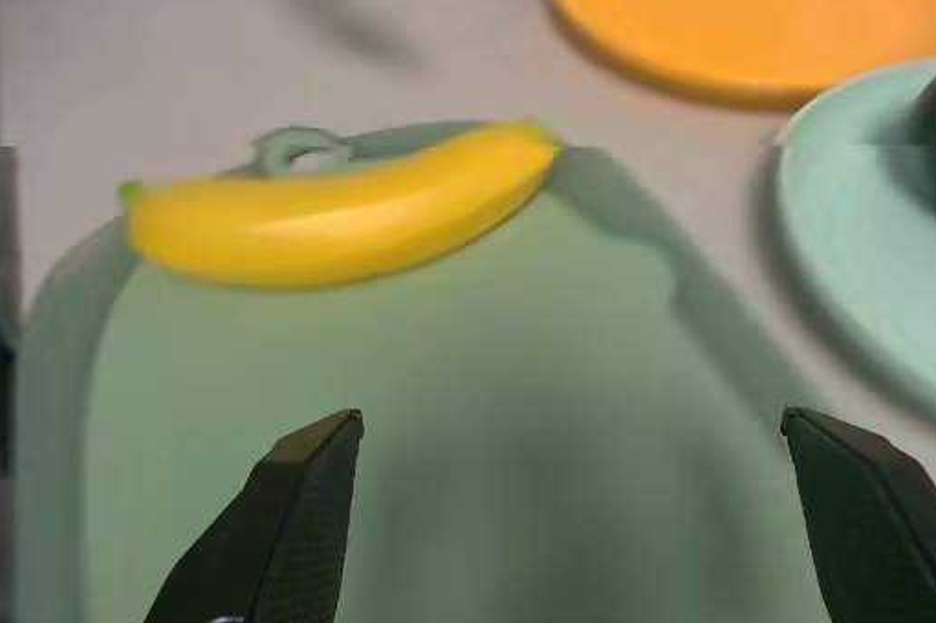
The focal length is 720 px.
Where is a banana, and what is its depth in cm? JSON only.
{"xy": [337, 228], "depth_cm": 23.0}
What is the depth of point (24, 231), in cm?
26.1
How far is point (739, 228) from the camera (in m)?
0.252
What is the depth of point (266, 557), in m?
0.084
